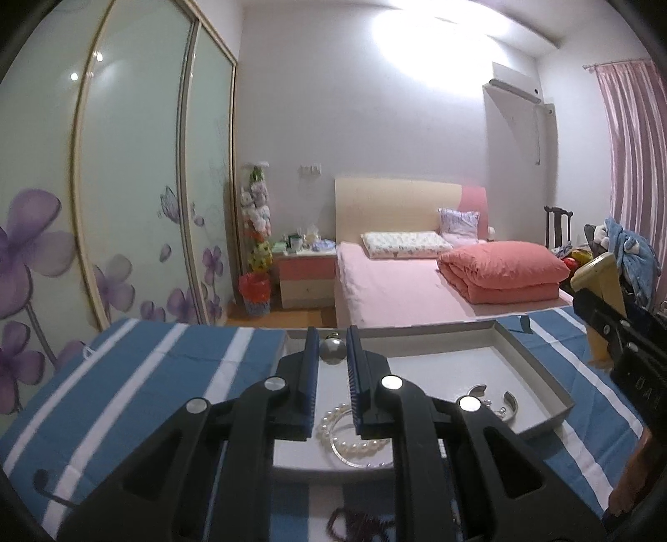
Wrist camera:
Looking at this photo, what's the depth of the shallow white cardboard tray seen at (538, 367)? 230 mm
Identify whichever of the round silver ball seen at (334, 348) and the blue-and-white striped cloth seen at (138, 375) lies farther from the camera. the blue-and-white striped cloth
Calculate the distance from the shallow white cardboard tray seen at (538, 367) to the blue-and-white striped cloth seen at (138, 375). 537 mm
